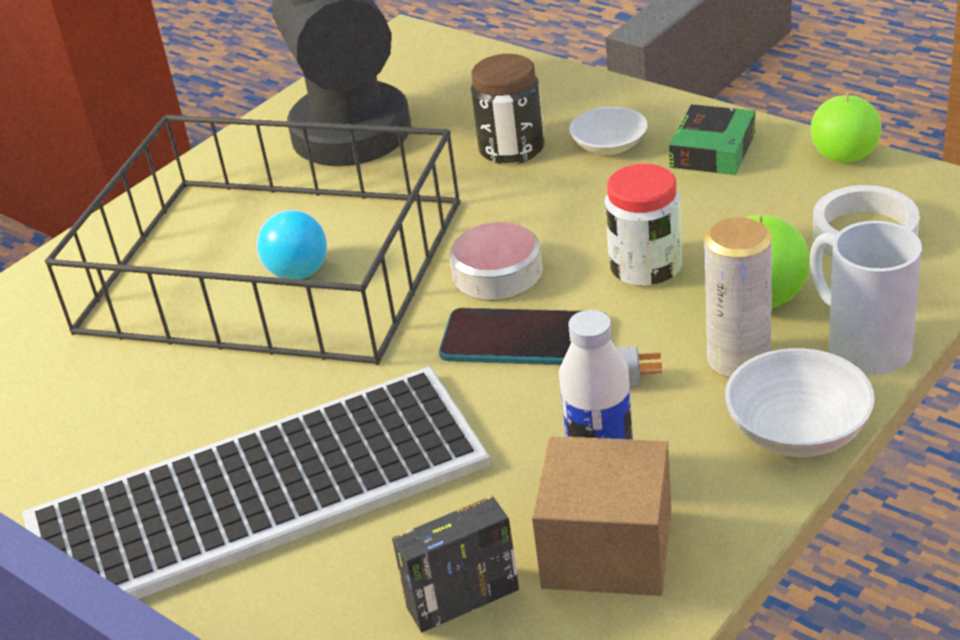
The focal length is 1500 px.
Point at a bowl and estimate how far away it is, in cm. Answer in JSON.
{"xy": [799, 401], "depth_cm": 122.1}
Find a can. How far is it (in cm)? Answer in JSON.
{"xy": [496, 261], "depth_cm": 136.8}
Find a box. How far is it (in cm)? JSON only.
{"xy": [603, 515], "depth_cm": 104.7}
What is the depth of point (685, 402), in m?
1.242
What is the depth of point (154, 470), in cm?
122.3
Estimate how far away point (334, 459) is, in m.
1.209
